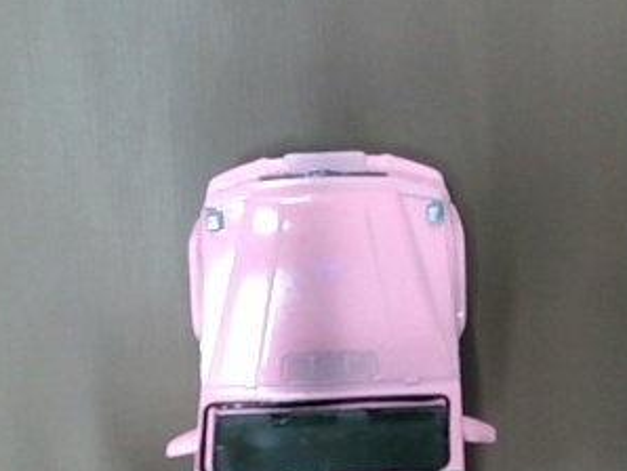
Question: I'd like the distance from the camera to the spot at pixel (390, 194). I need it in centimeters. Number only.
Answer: 14.2

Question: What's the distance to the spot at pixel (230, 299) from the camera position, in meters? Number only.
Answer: 0.144

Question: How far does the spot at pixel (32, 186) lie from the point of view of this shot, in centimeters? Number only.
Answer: 16.9

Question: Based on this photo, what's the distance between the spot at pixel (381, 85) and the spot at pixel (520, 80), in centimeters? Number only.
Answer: 2.8

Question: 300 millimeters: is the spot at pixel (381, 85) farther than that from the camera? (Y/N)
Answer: N.

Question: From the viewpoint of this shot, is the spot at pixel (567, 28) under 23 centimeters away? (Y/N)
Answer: Y.

